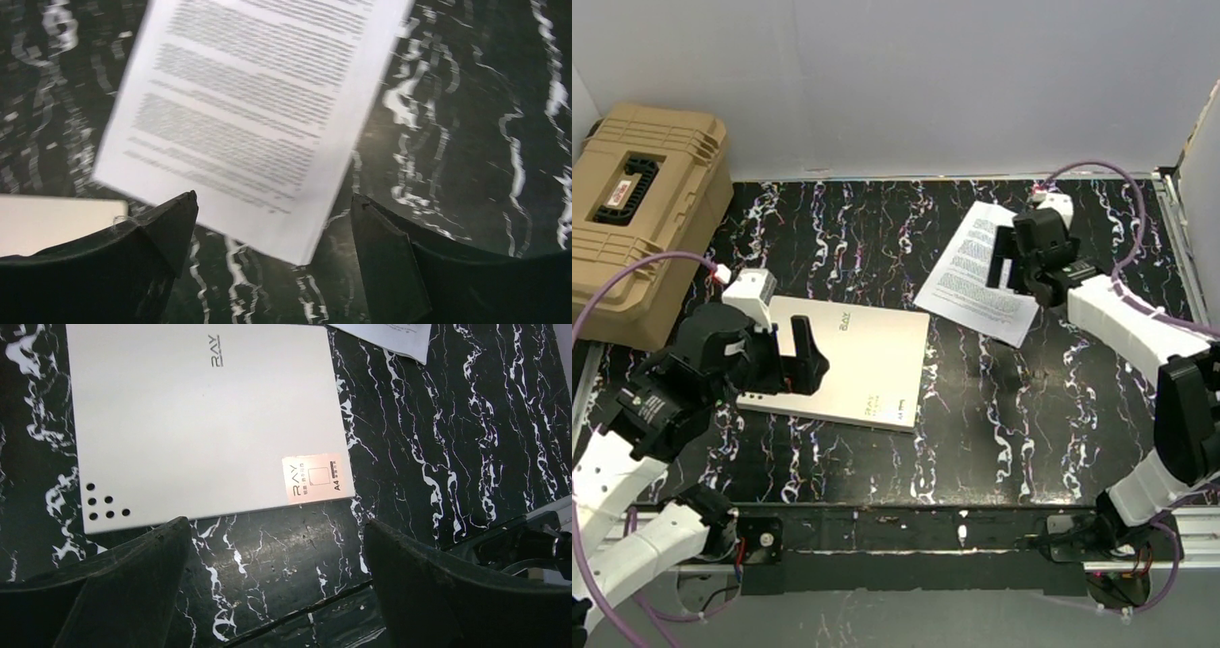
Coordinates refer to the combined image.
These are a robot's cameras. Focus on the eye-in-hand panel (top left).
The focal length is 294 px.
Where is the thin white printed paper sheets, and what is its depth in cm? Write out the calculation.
Position in the image: (250, 102)
Endpoints: (134, 47), (360, 135)
Span in the image = √((360 - 134)² + (135 - 47)²) = 243 px
True span ≈ 21.8 cm
Distance from the camera = focal length × true span / span in the image = 294 × 21.8 / 243 = 26.4 cm
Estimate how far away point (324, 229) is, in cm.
25.8
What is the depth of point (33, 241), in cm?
27.5
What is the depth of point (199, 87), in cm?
26.1
